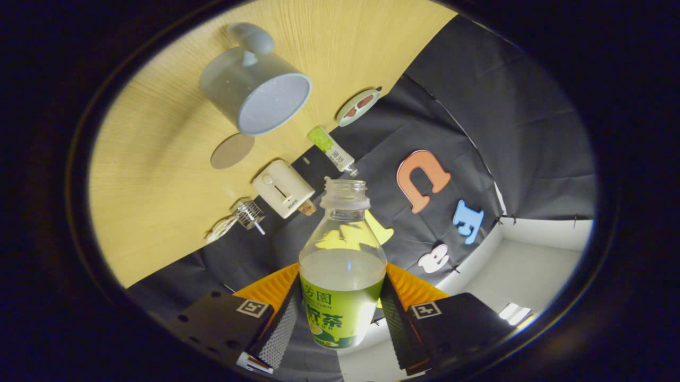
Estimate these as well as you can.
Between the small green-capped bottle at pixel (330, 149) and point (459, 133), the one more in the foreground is the small green-capped bottle at pixel (330, 149).
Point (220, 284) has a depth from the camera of 690mm.
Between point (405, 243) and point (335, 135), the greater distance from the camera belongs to point (405, 243).
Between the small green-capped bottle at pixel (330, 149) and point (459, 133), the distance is 821mm.
